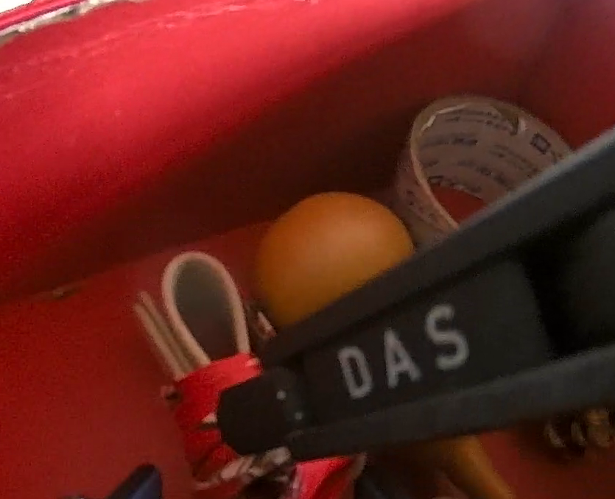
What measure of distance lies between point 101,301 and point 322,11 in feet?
0.452

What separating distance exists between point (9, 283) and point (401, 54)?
0.546 feet

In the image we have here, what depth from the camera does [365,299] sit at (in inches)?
3.07

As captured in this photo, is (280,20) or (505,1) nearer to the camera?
(280,20)

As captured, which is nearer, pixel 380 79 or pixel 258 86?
pixel 258 86

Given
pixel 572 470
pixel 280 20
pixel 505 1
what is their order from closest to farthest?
pixel 280 20, pixel 505 1, pixel 572 470

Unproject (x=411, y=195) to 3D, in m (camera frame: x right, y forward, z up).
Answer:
(0.036, 0.186, 0.019)

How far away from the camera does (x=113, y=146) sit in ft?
0.517

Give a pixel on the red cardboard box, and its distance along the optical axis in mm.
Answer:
(10, 170), 144 mm

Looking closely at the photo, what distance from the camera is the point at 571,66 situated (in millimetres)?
193

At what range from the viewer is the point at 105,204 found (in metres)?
0.179

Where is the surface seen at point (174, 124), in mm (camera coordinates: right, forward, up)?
(-40, 163, 39)

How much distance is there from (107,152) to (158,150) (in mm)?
17

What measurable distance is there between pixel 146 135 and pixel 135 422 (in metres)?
0.102

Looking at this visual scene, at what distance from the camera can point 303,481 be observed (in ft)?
0.371

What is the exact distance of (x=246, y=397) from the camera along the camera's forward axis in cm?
10.6

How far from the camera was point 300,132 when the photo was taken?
0.634 feet

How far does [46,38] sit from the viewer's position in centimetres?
11.5
